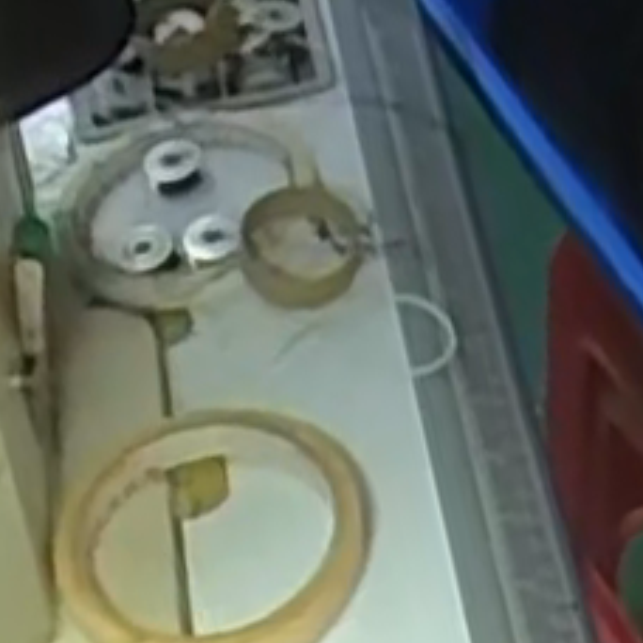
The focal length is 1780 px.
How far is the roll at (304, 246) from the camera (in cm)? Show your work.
Edges: (239, 246), (369, 246)
Actual size ≈ 4.3 cm
Size in pixels = 369 - 239 = 130 px
Depth = focal length × actual size / size in pixels = 1780 × 4.3 / 130 = 58.9 cm
